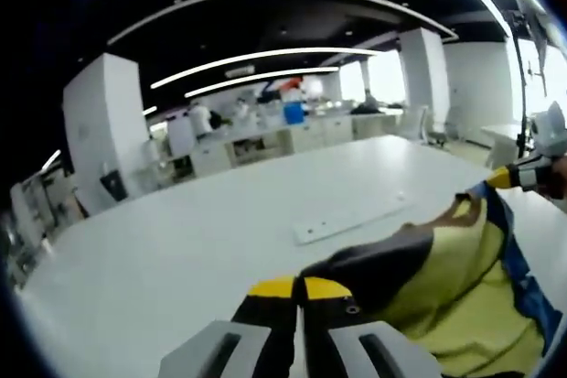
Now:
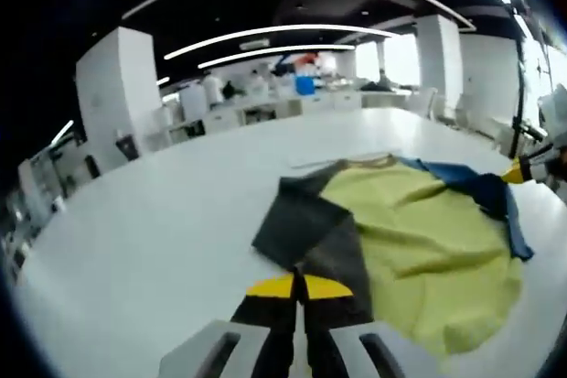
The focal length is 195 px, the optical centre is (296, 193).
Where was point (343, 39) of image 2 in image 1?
[327, 61]
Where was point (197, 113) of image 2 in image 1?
[184, 148]
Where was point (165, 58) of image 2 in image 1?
[151, 87]
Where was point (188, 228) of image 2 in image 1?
[185, 336]
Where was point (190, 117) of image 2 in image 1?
[177, 152]
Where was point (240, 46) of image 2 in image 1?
[226, 73]
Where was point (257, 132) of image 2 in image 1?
[248, 180]
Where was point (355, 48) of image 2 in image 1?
[339, 70]
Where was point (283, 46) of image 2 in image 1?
[268, 72]
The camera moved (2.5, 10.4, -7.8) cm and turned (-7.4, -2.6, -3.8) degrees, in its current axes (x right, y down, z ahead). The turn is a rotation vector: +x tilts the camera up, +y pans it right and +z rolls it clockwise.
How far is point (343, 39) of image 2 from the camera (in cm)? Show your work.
In image 1: (327, 61)
Lens distortion: too large to triangulate
Depth: about 476.9 cm
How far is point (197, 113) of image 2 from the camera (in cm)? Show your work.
In image 1: (184, 148)
Lens distortion: too large to triangulate
Depth: about 192.8 cm
